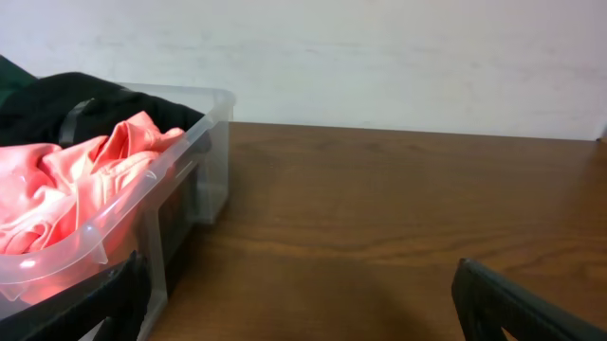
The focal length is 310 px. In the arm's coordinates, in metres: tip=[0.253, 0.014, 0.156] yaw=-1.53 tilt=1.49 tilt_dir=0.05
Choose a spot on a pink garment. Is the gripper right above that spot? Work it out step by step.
Pink garment: pixel (65, 180)
Going straight down, the gripper lands: below the image
Error right in the image ≈ -0.183 m
Error up in the image ≈ 0.132 m
Image right, in the arm's axes = (cos(yaw), sin(yaw)) = (cos(-1.53), sin(-1.53)) = (0.041, -0.999)
Image up, in the arm's axes = (-sin(yaw), cos(yaw)) = (0.999, 0.041)
Move = error right × image right + error up × image up = -0.183 × (0.041, -0.999) + 0.132 × (0.999, 0.041) = (0.124, 0.188) m
New position = tip + move = (0.253, 0.014) + (0.124, 0.188) = (0.377, 0.202) m
Distance to move = √(0.124² + 0.188²) = 0.225 m
Lined up (within 0.02 m)? 0.225 ≥ 0.02, so no
